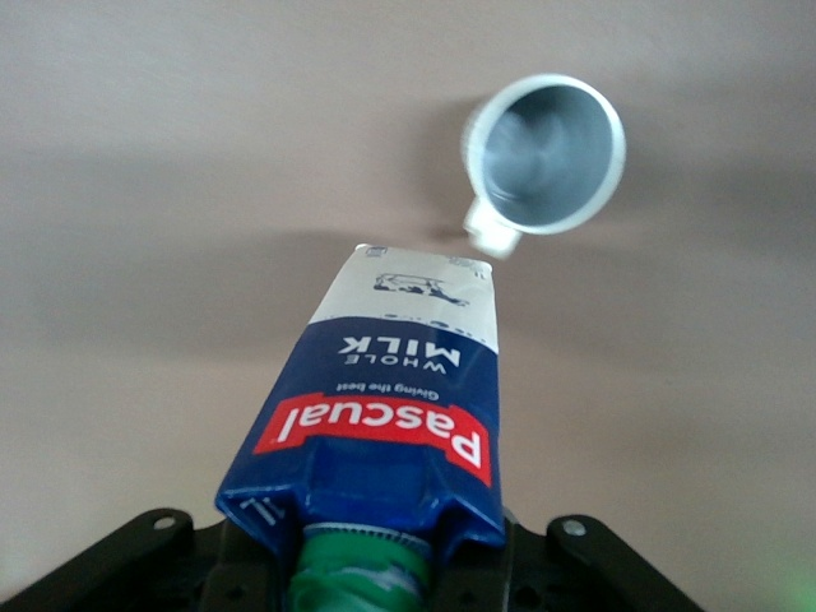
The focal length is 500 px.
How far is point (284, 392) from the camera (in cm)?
11.7
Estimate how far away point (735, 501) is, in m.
0.478
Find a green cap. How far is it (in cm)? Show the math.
Pixel: (349, 573)
Edge pixels: (296, 571), (430, 571)
Size in pixels = 430 − 296 = 134 px
Real size ≈ 2.6 cm
Depth = focal length × real size / size in pixels = 500 × 2.6 / 134 = 9.7 cm
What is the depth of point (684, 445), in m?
0.454
